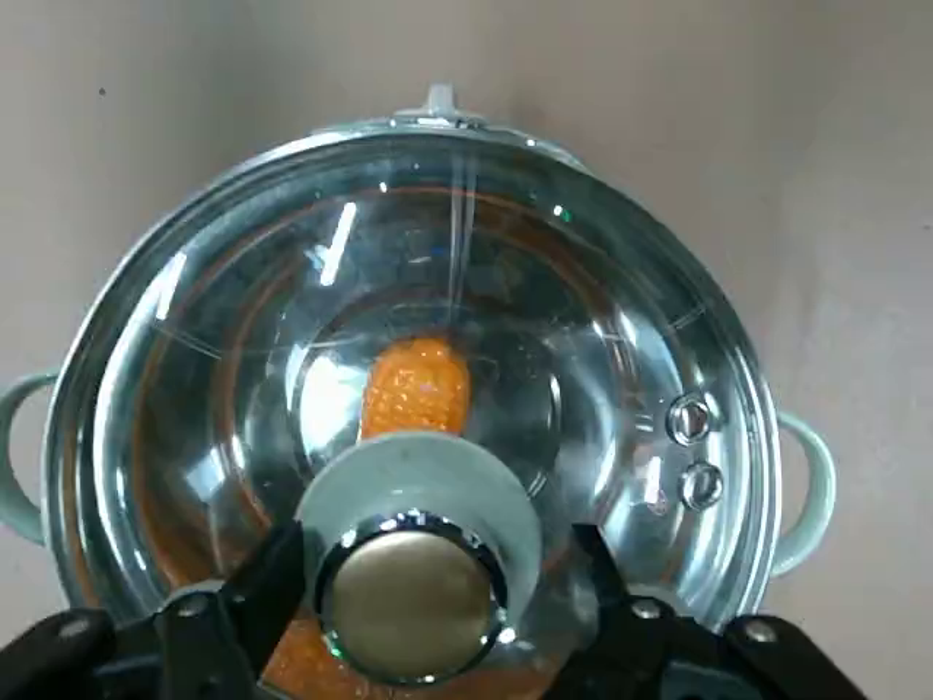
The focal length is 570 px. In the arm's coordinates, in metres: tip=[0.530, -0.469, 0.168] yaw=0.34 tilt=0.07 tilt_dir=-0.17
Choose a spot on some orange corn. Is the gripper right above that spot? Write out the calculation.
Orange corn: pixel (419, 379)
Where the gripper would land: (439, 541)
Gap right in the picture ~ -0.008 m
Gap up in the picture ~ 0.035 m
Picture right, in the arm's axes = (cos(yaw), sin(yaw)) = (cos(0.34), sin(0.34)) = (0.943, 0.333)
Picture up, in the arm's axes = (-sin(yaw), cos(yaw)) = (-0.333, 0.943)
Move = gap right * picture right + gap up * picture up = -0.008 * (0.943, 0.333) + 0.035 * (-0.333, 0.943) = (-0.019, 0.030) m
New position = tip + move = (0.530, -0.469) + (-0.019, 0.030) = (0.511, -0.439) m
Length of the move = sqrt((-0.019)**2 + 0.030**2) = 0.036 m
Lined up (within 0.02 m)? 0.036 >= 0.02, so no
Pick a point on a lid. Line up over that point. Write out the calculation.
Lid: pixel (368, 248)
Where the gripper would land: (439, 541)
Gap right in the picture ~ -0.025 m
Gap up in the picture ~ 0.082 m
Picture right, in the arm's axes = (cos(yaw), sin(yaw)) = (cos(0.34), sin(0.34)) = (0.943, 0.333)
Picture up, in the arm's axes = (-sin(yaw), cos(yaw)) = (-0.333, 0.943)
Move = gap right * picture right + gap up * picture up = -0.025 * (0.943, 0.333) + 0.082 * (-0.333, 0.943) = (-0.051, 0.069) m
New position = tip + move = (0.530, -0.469) + (-0.051, 0.069) = (0.479, -0.400) m
Length of the move = sqrt((-0.051)**2 + 0.069**2) = 0.086 m
Lined up before moving (within 0.02 m)? 0.086 >= 0.02, so no
